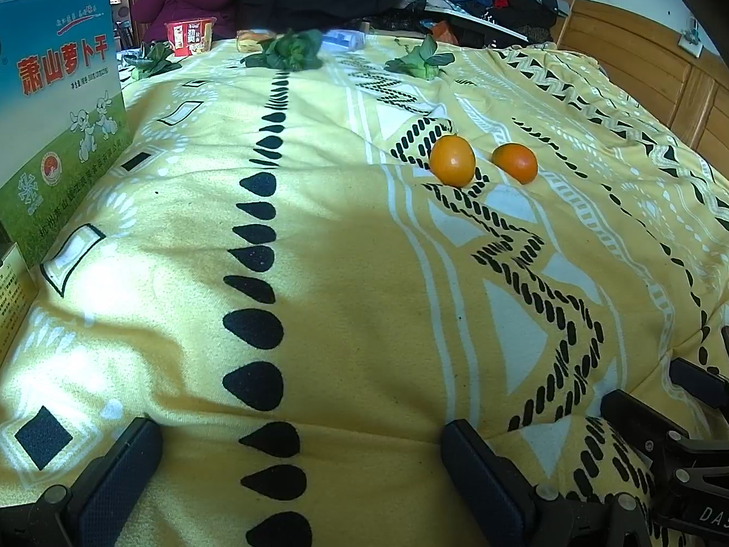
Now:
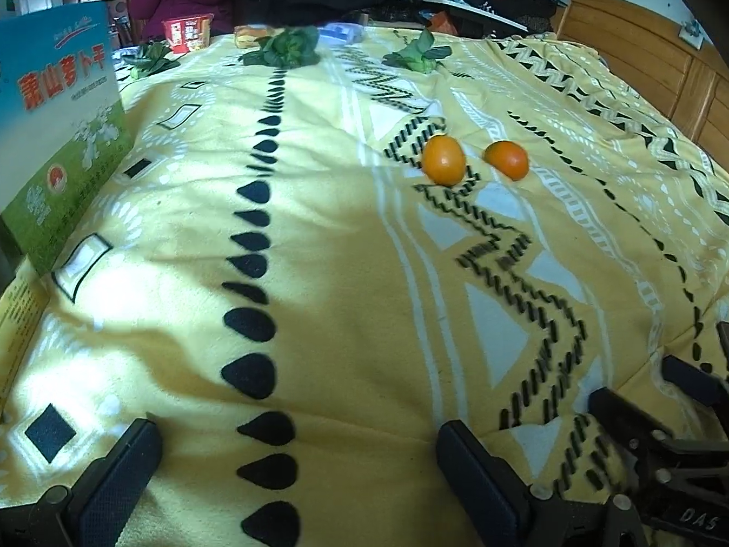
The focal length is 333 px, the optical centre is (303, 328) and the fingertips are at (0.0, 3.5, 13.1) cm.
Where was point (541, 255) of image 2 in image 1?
[555, 257]
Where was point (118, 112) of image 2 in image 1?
[118, 107]
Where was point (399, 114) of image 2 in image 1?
[405, 115]
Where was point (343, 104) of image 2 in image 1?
[348, 105]
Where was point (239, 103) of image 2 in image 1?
[242, 100]
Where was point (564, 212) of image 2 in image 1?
[573, 216]
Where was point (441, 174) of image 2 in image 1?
[450, 174]
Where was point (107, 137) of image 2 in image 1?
[106, 130]
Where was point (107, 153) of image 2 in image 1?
[105, 147]
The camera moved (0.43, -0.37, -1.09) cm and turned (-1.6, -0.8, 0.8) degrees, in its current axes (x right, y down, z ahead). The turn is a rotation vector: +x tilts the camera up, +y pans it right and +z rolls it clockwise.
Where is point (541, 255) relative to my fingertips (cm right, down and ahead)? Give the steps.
Match in image 1: (555, 257)
Lens distortion: too large to triangulate
Depth by eye ≈ 14.7 cm
Right of the camera ≈ 13.2 cm
Down from the camera ≈ -4.0 cm
From the fingertips = (right, down, depth) − fingertips = (13.2, -4.0, 14.7) − (0.0, 3.5, 13.1) = (13.2, -7.5, 1.6) cm
Would closing now pinch that exact spot? no
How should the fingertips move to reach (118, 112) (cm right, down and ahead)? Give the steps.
Match in image 1: (118, 107)
Lens distortion: too large to triangulate
Depth by eye ≈ 20.0 cm
Right of the camera ≈ -15.2 cm
Down from the camera ≈ -17.7 cm
From the fingertips = (right, down, depth) − fingertips = (-15.2, -17.7, 20.0) − (0.0, 3.5, 13.1) = (-15.2, -21.2, 6.9) cm
Would closing now pinch that exact spot? no
